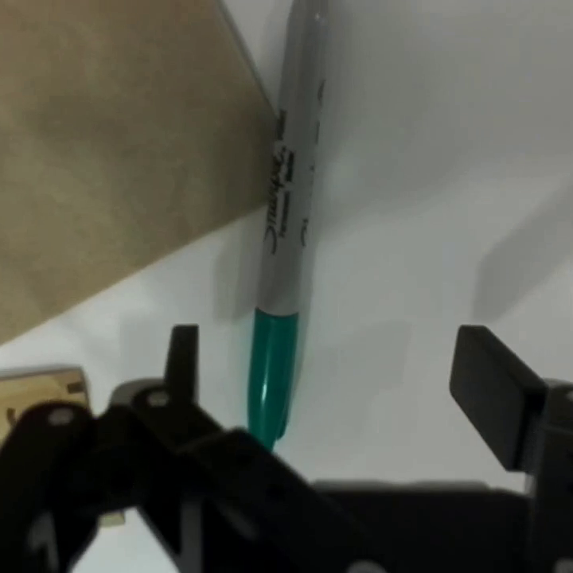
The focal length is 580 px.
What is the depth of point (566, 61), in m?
0.156
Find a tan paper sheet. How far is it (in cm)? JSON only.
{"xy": [48, 126], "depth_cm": 15.8}
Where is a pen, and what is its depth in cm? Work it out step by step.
Position in the image: (286, 233)
Edges: (265, 221), (308, 225)
Span in pixels = √((308 − 265)² + (225 − 221)²) = 43 px
True span ≈ 1.2 cm
Depth = focal length × true span ÷ span in pixels = 580 × 1.2 ÷ 43 = 16.2 cm
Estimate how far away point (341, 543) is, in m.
0.074
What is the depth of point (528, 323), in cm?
18.1
